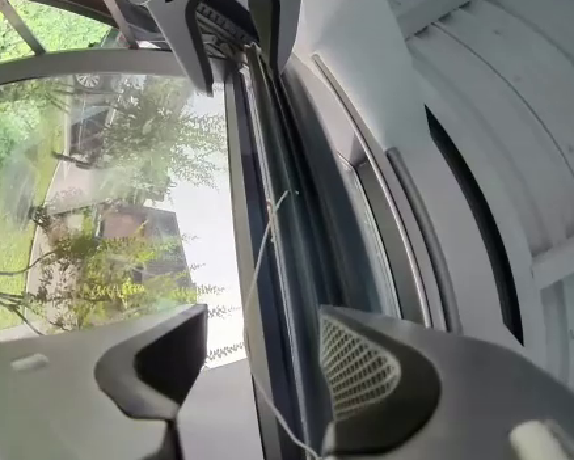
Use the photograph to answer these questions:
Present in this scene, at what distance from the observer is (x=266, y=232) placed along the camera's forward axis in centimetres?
21.3

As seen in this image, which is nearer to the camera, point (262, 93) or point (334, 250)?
point (334, 250)

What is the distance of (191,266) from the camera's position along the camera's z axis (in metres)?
0.20

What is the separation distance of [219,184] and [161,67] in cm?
29.1

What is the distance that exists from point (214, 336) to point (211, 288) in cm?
5.0

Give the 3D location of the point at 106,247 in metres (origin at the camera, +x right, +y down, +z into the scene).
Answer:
(-0.194, 0.024, 0.165)

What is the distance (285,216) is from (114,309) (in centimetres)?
19.7

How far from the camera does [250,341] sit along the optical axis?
0.19m

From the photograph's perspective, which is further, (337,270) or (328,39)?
(328,39)

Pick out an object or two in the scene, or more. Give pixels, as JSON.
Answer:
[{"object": "thin white cord", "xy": [257, 268]}, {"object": "bar", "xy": [267, 202]}]

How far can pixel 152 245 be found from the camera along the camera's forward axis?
0.19 meters

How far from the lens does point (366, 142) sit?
0.958 ft

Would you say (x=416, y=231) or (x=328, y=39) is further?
(x=328, y=39)

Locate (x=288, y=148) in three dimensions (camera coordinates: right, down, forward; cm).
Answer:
(0.3, -8.7, 20.2)

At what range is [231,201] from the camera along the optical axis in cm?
25.0

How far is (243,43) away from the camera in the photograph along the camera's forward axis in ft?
0.90

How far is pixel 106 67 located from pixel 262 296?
49.2 cm

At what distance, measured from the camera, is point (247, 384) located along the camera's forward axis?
0.603 feet
